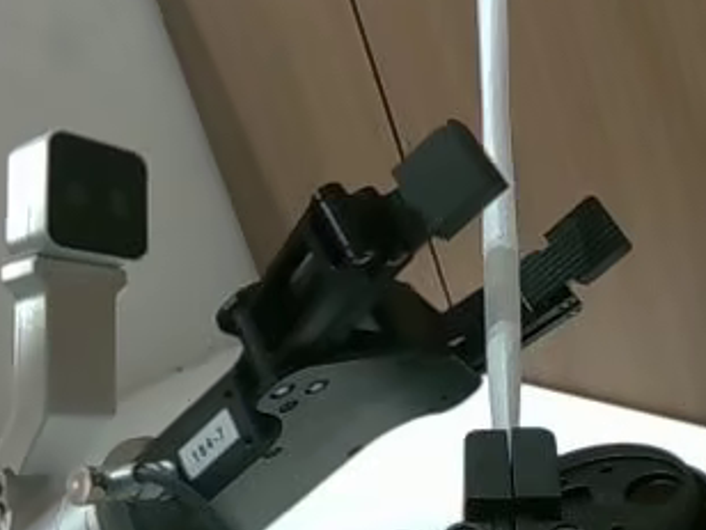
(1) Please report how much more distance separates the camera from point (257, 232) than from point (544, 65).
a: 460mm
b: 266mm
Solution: a
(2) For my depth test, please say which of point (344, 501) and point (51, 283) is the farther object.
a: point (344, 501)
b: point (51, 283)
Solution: a
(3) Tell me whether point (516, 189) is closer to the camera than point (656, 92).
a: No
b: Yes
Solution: a
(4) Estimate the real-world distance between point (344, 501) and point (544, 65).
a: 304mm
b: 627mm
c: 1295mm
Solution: a
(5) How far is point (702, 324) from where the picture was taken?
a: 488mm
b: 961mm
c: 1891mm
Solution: a
